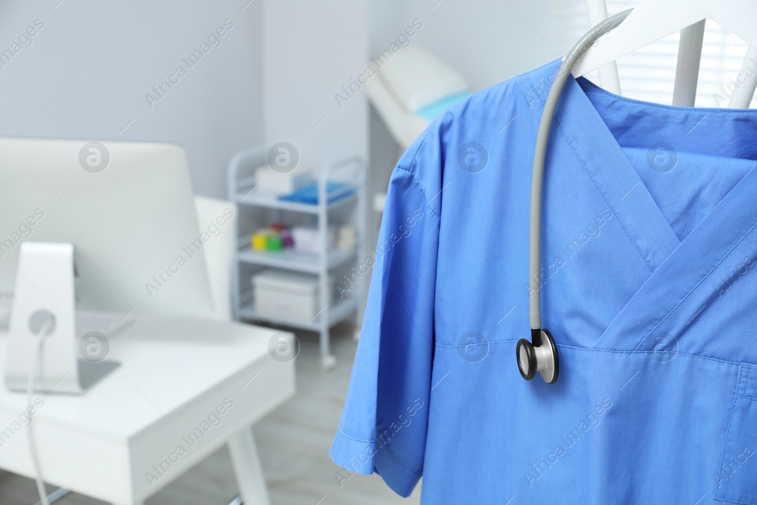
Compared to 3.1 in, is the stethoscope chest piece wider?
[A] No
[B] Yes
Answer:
A
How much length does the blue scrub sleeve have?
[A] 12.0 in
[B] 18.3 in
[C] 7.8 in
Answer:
A
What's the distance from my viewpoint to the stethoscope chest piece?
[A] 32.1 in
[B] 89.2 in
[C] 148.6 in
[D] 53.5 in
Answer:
A
